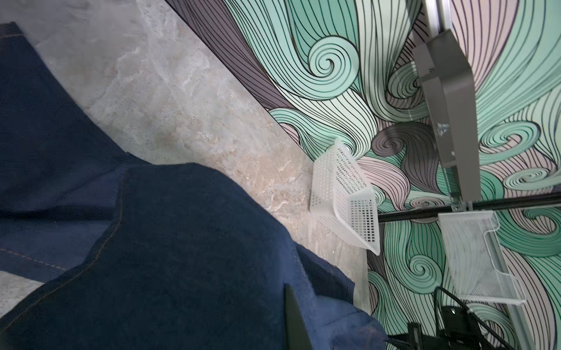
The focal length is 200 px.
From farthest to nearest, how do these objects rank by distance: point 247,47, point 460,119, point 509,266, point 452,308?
point 509,266, point 452,308, point 247,47, point 460,119

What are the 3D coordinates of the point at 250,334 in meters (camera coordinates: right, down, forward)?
(-0.009, 0.048, 0.064)

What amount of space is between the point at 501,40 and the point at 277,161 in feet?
1.660

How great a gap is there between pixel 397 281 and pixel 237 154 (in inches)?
33.82

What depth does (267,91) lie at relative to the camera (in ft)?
1.751

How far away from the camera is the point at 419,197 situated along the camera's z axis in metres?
0.837

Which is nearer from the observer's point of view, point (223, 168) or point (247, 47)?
point (223, 168)

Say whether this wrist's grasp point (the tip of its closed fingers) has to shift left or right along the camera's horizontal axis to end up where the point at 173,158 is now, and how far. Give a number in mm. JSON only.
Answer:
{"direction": "left", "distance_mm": 170}

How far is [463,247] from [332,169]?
0.592m

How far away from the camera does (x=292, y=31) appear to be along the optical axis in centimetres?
42.0

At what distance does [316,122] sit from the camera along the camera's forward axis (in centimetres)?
60.1

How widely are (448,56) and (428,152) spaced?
1.298 ft

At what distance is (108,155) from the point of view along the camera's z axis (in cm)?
25.8

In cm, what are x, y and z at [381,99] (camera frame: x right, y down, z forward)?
(27.6, -19.5, 51.9)

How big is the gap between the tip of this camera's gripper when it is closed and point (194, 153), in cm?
31.0

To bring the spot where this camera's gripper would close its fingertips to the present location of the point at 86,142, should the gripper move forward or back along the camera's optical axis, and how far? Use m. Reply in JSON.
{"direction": "forward", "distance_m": 0.148}

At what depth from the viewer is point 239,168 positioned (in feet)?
1.393

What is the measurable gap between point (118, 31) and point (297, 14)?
0.317m

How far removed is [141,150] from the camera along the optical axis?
0.946 ft

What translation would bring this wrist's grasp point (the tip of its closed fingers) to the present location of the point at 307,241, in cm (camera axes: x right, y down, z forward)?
(8.4, 11.5, 45.2)

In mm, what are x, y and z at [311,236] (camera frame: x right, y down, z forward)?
(98, 159, 568)

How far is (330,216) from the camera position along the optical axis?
54.4cm

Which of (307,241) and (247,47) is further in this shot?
(307,241)

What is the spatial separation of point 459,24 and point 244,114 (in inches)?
17.99

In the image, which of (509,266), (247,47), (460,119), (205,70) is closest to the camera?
(460,119)

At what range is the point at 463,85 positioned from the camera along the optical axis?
11.94 inches

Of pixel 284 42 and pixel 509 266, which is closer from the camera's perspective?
pixel 284 42
